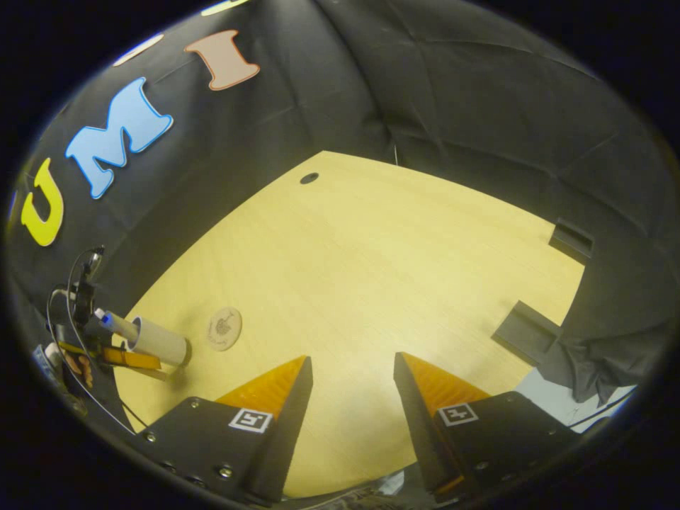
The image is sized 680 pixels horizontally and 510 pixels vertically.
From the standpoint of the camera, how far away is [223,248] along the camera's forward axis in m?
0.475

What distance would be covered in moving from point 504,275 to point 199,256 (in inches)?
24.60

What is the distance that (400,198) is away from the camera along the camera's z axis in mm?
342

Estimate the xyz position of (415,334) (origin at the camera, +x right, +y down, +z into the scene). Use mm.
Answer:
(71, 86, 195)

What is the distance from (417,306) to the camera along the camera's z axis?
0.215m

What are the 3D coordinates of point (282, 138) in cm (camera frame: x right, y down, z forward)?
(-17.1, -39.2, 57.9)

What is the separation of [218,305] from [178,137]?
497 millimetres

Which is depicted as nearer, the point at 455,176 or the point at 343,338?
the point at 343,338

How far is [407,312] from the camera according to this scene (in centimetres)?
21.4

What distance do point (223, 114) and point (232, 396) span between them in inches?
26.39

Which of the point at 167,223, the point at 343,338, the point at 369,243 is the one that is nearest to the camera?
the point at 343,338

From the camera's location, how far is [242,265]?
1.295 ft

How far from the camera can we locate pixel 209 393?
0.230 m

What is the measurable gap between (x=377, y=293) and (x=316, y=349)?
9.7 centimetres

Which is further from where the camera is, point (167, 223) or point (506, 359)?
point (167, 223)

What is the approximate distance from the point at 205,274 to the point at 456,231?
488mm

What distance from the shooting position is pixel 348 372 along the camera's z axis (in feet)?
0.639

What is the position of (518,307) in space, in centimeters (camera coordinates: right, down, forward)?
(15.3, 5.1, 14.7)

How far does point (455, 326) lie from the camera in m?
0.183

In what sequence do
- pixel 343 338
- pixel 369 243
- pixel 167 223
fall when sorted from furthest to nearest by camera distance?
pixel 167 223 → pixel 369 243 → pixel 343 338

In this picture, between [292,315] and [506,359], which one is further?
[292,315]

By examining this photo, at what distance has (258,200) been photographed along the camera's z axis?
574 mm

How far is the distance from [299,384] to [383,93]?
736 millimetres
